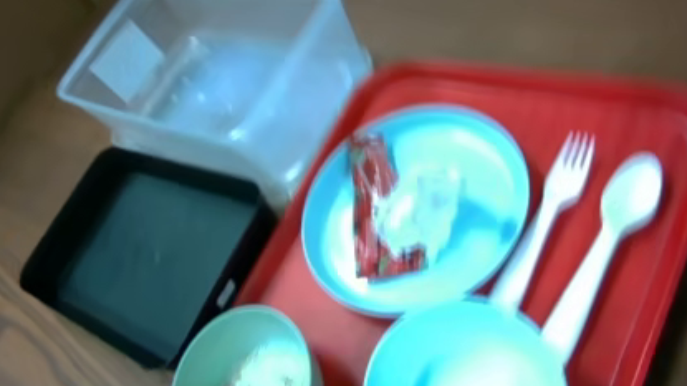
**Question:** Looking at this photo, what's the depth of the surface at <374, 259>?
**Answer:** That's 42 cm.

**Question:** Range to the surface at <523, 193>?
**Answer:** 39 cm from the camera.

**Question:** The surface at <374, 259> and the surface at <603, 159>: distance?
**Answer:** roughly 18 cm

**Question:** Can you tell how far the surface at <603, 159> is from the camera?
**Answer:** 40 cm or so.

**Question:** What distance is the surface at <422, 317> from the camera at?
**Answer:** Maybe 34 cm.

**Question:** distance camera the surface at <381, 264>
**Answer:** The camera is 41 cm from the surface at <381, 264>.

